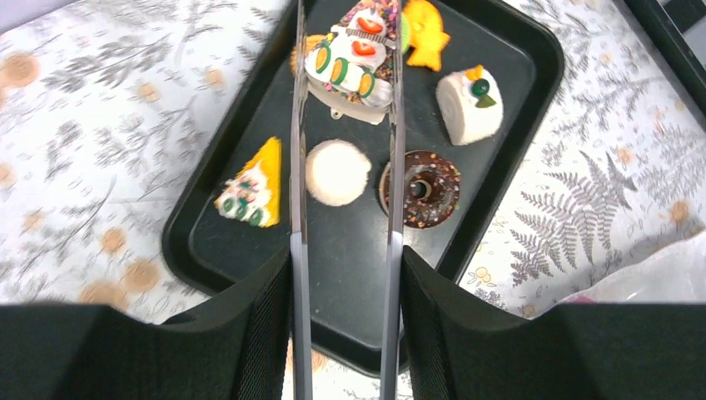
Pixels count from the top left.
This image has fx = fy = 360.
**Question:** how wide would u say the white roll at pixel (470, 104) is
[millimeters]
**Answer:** That'd be about 53 mm.

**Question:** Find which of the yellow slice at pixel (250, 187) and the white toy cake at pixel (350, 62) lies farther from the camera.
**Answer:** The farther one is the yellow slice.

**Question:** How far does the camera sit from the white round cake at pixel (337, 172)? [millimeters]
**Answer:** It's roughly 295 mm from the lens.

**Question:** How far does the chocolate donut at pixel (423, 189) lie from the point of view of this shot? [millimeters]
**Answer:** 316 mm, roughly.

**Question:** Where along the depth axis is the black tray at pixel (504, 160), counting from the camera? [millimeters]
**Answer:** The black tray at pixel (504, 160) sits about 323 mm away.

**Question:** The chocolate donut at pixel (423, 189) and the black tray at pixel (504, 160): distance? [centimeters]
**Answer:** I get 8.0 cm.

